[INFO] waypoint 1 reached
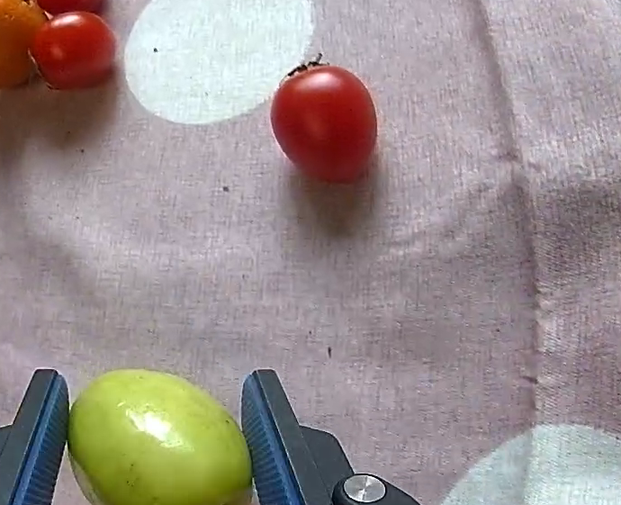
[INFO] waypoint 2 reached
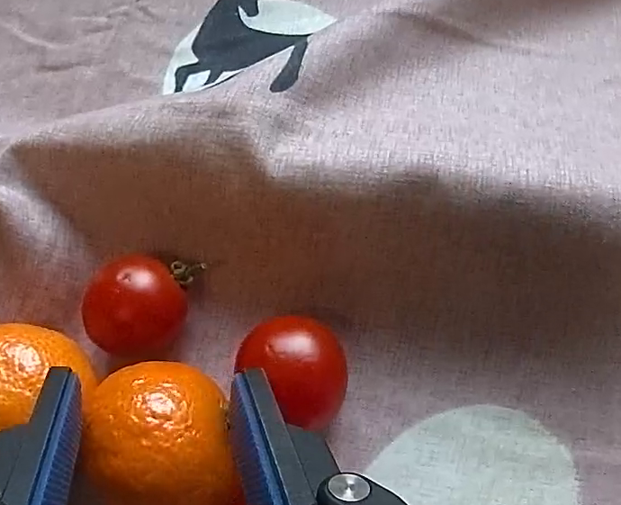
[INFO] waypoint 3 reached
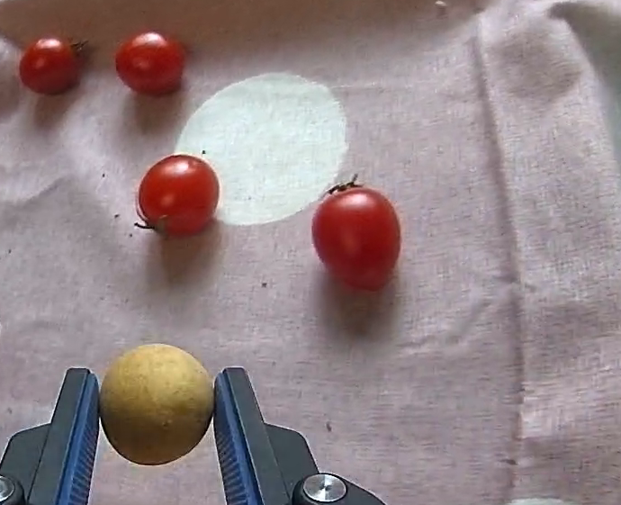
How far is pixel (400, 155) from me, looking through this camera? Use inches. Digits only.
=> 7.7
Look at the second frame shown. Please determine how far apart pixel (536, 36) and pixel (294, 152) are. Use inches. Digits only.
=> 4.2
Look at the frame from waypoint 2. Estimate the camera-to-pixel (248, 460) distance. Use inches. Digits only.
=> 3.8
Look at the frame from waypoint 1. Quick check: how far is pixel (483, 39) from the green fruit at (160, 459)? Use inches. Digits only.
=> 5.2
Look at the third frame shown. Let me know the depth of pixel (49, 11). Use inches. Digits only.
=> 9.0
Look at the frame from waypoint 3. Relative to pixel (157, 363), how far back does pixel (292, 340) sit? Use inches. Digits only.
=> 2.5
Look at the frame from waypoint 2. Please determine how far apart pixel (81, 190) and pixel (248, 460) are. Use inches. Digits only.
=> 3.7
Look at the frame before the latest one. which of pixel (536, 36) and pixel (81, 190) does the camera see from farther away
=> pixel (536, 36)
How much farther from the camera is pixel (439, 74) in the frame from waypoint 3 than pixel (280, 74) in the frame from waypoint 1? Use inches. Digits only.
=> 1.5
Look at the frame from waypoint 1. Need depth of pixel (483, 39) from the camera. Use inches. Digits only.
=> 5.6
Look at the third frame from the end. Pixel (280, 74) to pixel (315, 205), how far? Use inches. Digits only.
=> 1.8
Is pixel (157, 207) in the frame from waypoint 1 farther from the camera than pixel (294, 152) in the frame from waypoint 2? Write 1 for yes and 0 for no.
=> 1
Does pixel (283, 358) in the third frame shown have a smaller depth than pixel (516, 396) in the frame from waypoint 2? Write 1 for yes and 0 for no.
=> 0
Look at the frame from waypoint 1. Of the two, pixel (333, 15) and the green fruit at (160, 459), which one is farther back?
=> pixel (333, 15)
